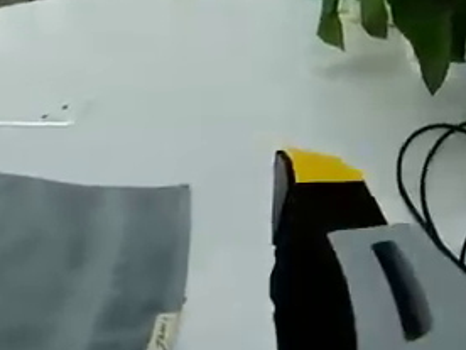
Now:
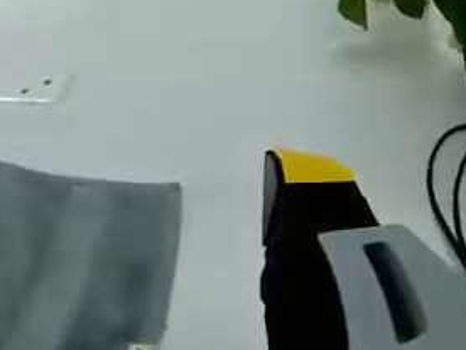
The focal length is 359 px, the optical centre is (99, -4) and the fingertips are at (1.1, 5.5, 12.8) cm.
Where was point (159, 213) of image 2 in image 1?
[173, 211]
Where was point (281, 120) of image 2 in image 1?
[271, 129]
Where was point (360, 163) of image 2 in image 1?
[357, 162]
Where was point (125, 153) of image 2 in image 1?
[140, 163]
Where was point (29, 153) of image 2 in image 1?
[54, 167]
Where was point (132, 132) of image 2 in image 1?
[144, 146]
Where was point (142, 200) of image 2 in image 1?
[157, 201]
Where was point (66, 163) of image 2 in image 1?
[88, 174]
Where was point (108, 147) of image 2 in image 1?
[125, 160]
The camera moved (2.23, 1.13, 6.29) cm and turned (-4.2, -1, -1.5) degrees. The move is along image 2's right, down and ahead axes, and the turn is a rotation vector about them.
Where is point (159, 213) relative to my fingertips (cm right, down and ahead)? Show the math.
In image 1: (173, 211)
Lens distortion: too large to triangulate
Depth by eye ≈ 24.5 cm
Right of the camera ≈ 4.8 cm
Down from the camera ≈ 17.3 cm
From the fingertips = (right, down, depth) - fingertips = (4.8, 17.3, 24.5) - (1.1, 5.5, 12.8) = (3.7, 11.8, 11.7) cm
Between the fingers? no
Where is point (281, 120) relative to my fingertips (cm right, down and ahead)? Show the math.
In image 1: (271, 129)
Lens distortion: too large to triangulate
Depth by eye ≈ 29.4 cm
Right of the camera ≈ 17.2 cm
Down from the camera ≈ 11.8 cm
From the fingertips = (right, down, depth) - fingertips = (17.2, 11.8, 29.4) - (1.1, 5.5, 12.8) = (16.1, 6.3, 16.6) cm
Between the fingers? no
